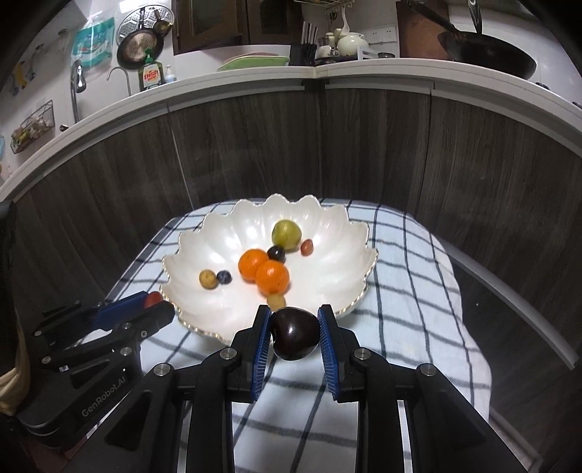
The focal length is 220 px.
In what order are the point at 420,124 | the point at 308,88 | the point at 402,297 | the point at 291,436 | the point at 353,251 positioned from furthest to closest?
the point at 308,88, the point at 420,124, the point at 353,251, the point at 402,297, the point at 291,436

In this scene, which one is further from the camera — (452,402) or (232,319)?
(232,319)

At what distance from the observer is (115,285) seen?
0.321 metres

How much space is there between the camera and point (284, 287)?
28.7 cm

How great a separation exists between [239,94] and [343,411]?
674mm

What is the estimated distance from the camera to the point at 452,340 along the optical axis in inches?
8.01

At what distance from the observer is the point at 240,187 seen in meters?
0.631

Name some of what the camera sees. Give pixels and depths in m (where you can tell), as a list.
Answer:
- dark plum-like fruit (295, 333): 0.102 m
- dark wok (487, 56)

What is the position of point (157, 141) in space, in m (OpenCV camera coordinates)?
(-0.340, -0.271, 0.433)

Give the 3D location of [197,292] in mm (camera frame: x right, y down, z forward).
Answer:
(-137, 60, 294)

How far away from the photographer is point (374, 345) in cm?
22.5

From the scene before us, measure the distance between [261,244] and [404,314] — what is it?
0.836ft

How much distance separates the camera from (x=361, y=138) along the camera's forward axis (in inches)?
20.75

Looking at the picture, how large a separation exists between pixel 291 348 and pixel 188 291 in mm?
231

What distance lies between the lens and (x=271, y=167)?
0.649 m

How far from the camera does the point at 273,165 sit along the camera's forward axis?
2.133 ft

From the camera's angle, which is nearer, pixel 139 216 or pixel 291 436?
pixel 291 436

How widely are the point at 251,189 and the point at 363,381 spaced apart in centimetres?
65.2
